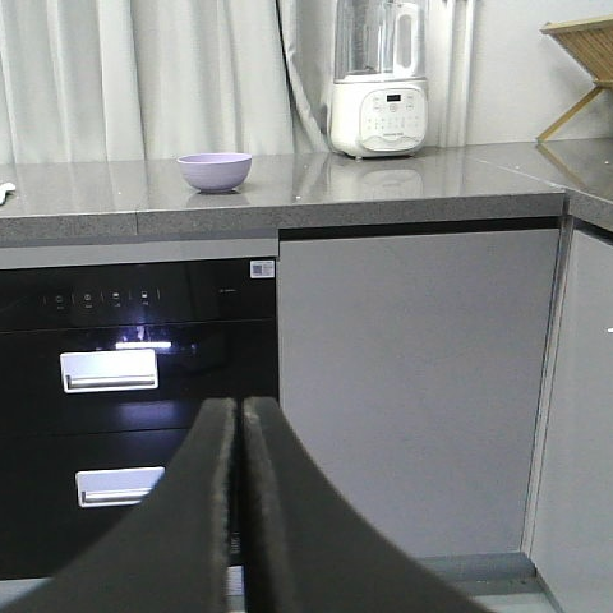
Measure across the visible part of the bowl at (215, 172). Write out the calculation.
True span ≈ 11.5 cm
Edges: (181, 172), (248, 172)
Span in pixels = 248 - 181 = 67 px
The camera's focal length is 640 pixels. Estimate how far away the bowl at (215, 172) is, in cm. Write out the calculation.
Distance = focal length × true span / span in pixels = 640 × 11.5 / 67 = 109.9 cm
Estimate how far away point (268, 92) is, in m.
1.58
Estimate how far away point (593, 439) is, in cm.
99.2
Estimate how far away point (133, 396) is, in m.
1.13
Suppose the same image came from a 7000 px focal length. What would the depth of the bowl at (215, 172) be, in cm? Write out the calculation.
Distance = focal length × true span / span in pixels = 7000 × 11.5 / 67 = 1201.5 cm
